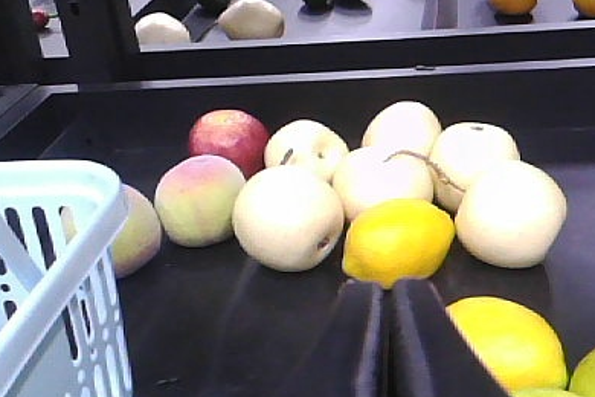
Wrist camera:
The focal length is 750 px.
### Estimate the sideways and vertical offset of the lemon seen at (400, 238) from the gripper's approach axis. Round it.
0.02 m to the right; 0.18 m down

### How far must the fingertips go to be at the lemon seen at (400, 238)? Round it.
about 0.42 m

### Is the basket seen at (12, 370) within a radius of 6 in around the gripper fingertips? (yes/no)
no

